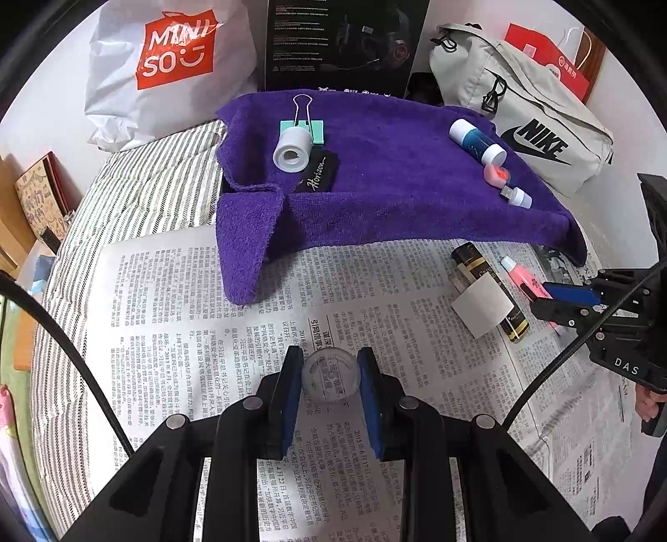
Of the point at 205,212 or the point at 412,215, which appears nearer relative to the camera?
the point at 412,215

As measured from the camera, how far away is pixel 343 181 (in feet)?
0.630

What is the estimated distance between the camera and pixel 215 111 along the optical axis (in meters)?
0.217

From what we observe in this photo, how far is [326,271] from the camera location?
0.153 meters

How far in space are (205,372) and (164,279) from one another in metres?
0.066

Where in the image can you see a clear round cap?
(331, 375)

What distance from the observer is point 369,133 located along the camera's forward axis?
0.245 meters

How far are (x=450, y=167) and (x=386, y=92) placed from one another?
7.25 inches

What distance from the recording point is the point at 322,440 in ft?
0.347

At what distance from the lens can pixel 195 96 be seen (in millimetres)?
196

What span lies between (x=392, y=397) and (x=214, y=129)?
1.048 feet

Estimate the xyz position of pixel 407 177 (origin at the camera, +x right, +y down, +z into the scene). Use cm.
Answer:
(6.9, -10.0, 20.6)

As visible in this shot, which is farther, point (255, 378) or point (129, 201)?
point (129, 201)

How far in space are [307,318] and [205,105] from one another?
281mm

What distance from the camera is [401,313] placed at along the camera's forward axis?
14.5cm

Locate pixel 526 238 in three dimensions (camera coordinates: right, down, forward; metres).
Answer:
(0.188, -0.049, 0.187)

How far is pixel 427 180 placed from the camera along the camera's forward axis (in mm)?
208

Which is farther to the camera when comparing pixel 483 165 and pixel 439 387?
pixel 483 165
